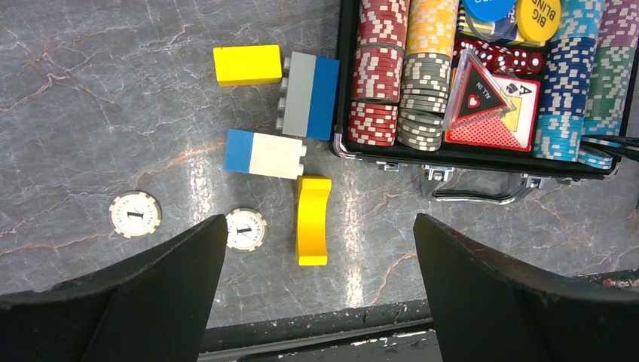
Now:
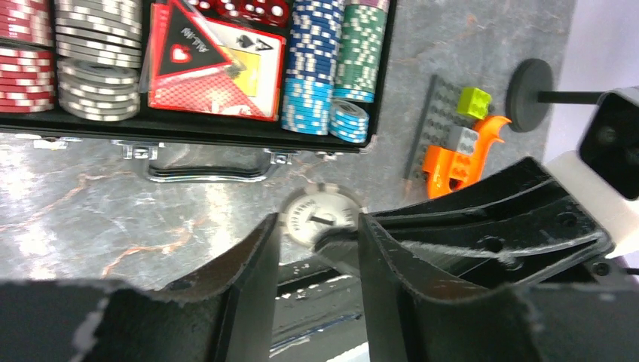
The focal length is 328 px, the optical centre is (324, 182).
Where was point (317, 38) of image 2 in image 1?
[575, 79]
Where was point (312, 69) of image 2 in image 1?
[569, 106]
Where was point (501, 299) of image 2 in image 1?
on the gripper
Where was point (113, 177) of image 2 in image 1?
[402, 196]
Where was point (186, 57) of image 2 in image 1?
[476, 103]
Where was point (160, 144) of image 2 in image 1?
[452, 168]
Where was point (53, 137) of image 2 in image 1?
[393, 163]
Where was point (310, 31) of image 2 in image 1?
[568, 74]
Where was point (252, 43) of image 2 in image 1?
[516, 89]
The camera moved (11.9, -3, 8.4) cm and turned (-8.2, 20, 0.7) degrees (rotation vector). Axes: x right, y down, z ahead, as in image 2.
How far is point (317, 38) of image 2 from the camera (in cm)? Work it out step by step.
In image 1: (575, 79)
Lens distortion: small
With the camera's turn undone = (575, 79) rotated by (8.2, -20, -0.7) degrees = (433, 46)
Disparity in x = 433 − 317 = 116 px
Pixels from centre = 433 − 324 = 109 px
Depth = (focal length × move right − pixels from centre × move ahead) / disparity = (328 × 11.9 − 109 × 8.4) / 116 = (3903.2 − 915.6) / 116 = 2987.6 / 116 = 25.8 cm
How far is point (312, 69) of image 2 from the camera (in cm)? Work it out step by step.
In image 1: (569, 106)
Lens distortion: small
With the camera's turn undone = (569, 106) rotated by (8.2, -20, -0.7) degrees = (428, 70)
Disparity in x = 428 − 312 = 116 px
Pixels from centre = 428 − 324 = 104 px
Depth = (focal length × move right − pixels from centre × move ahead) / disparity = (328 × 11.9 − 104 × 8.4) / 116 = (3903.2 − 873.6) / 116 = 3029.6 / 116 = 26.1 cm
